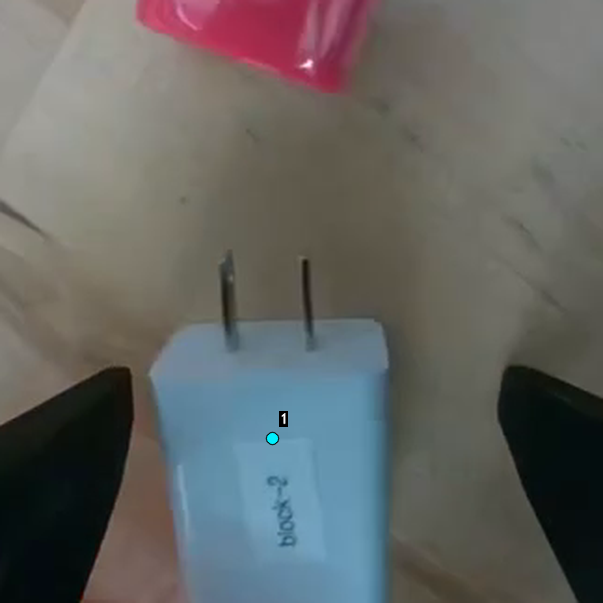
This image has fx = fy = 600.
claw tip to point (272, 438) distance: 3 centimetres
